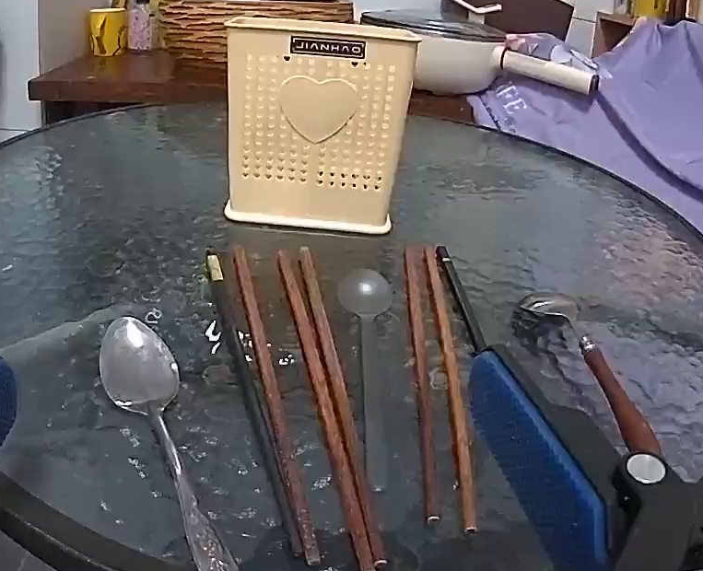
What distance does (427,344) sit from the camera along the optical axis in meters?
0.329

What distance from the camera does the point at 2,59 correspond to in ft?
2.820

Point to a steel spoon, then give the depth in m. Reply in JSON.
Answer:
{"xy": [154, 410], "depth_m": 0.247}

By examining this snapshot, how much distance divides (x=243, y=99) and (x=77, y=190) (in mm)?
187

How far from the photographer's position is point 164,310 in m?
0.326

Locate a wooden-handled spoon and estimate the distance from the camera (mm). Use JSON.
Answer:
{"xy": [596, 364], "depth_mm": 304}

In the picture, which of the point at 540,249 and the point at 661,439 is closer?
the point at 661,439

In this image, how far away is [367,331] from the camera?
0.336 m

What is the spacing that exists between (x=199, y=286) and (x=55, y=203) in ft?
0.595

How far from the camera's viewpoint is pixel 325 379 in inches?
11.32

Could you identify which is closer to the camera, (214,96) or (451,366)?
(451,366)

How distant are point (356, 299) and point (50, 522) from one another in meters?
0.219

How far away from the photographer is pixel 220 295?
34.0cm

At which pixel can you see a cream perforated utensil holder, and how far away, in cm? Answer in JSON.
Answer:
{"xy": [322, 124], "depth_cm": 40.2}

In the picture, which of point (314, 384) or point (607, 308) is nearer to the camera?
point (314, 384)

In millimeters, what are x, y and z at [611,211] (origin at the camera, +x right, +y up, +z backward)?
(286, 69, -567)

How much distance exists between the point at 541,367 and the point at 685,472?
112 millimetres

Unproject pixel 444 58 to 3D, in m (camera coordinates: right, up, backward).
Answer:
(0.170, 0.378, -0.905)

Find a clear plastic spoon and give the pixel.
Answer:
[366, 308]

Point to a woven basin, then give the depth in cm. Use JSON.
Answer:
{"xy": [194, 30], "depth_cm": 88.3}

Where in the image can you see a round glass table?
[62,235]

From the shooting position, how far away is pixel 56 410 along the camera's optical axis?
0.783 ft

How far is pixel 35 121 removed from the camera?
93.1 centimetres
